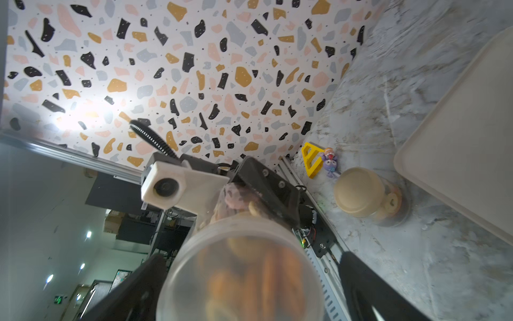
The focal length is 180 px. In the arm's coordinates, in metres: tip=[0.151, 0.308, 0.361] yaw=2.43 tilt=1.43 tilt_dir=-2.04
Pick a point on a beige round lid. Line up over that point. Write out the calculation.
Beige round lid: pixel (358, 191)
Going straight down, the gripper lands at: (253, 261)
Gap right in the image ~ -0.035 m (measured parallel to the ground, though from here the point appears right of the landing spot)
Gap up in the image ~ 0.157 m
Image right, in the arm's axes = (cos(yaw), sin(yaw)) = (cos(2.43), sin(2.43)) = (-0.757, 0.653)
Image up, in the arm's axes = (-sin(yaw), cos(yaw)) = (-0.653, -0.757)
Move = gap right * image right + gap up * image up = -0.035 * (-0.757, 0.653) + 0.157 * (-0.653, -0.757) = (-0.076, -0.142) m
Target = tip + move = (0.151, 0.308) + (-0.076, -0.142) = (0.075, 0.166) m
Length of the move = sqrt((-0.076)**2 + (-0.142)**2) = 0.161 m
Lined up already (within 0.02 m)? 0.161 >= 0.02, so no
